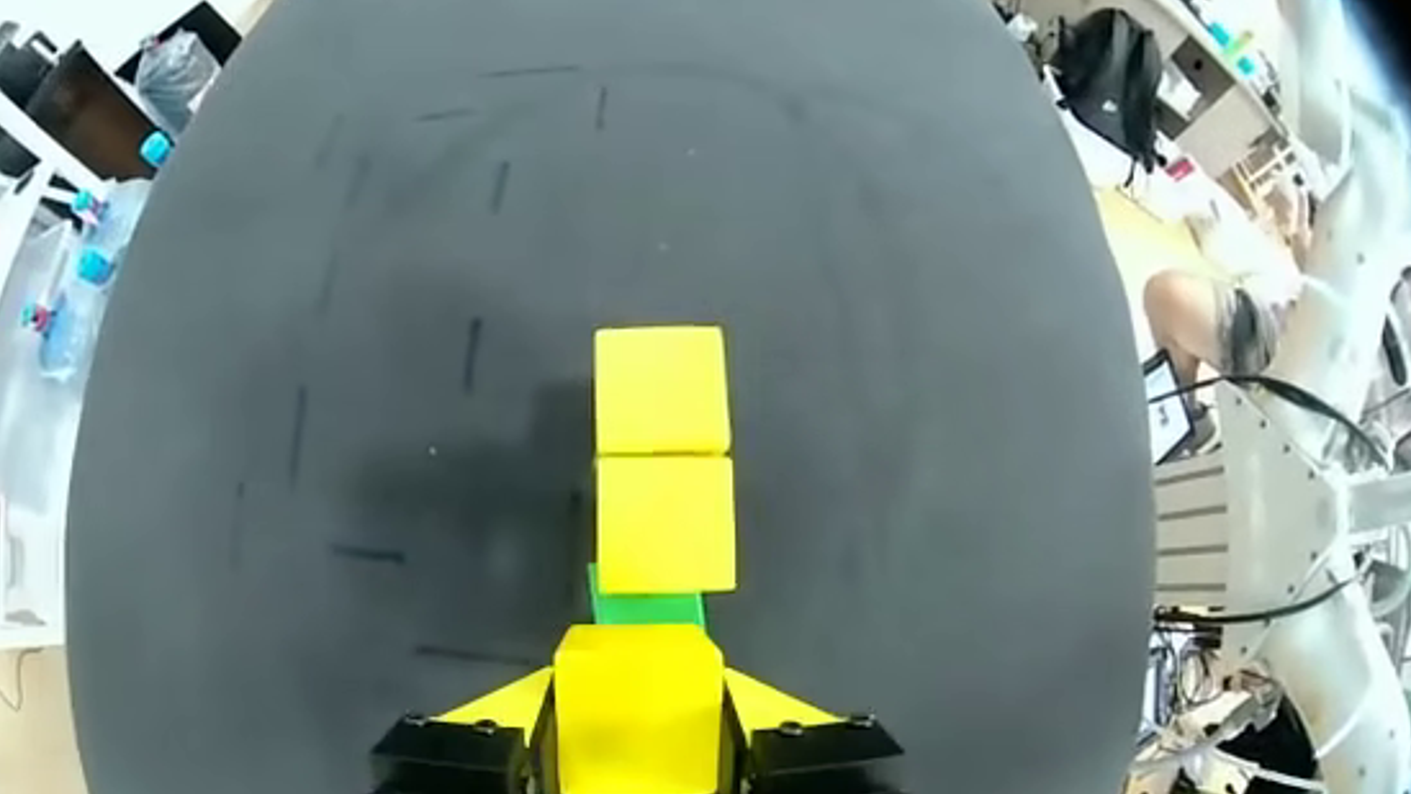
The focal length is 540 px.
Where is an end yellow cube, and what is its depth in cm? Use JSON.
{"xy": [666, 522], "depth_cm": 11.8}
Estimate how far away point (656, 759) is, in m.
0.09
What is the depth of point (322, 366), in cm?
21.7
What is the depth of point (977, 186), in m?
0.24
